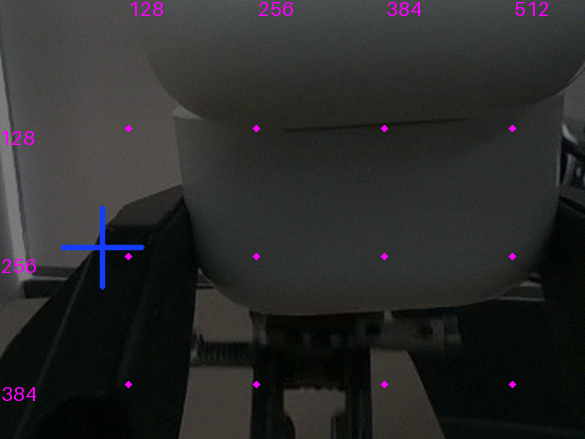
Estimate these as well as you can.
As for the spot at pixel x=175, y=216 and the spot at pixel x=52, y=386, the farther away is the spot at pixel x=175, y=216.
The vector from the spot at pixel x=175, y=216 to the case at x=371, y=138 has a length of 3 centimetres.
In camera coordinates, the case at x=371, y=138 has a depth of 8 centimetres.
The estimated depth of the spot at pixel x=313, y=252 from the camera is 9 centimetres.
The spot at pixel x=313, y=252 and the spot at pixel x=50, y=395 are 4 centimetres apart.
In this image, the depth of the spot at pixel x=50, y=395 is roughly 6 centimetres.
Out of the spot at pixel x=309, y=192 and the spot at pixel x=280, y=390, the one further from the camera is the spot at pixel x=280, y=390.
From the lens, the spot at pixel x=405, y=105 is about 8 centimetres away.
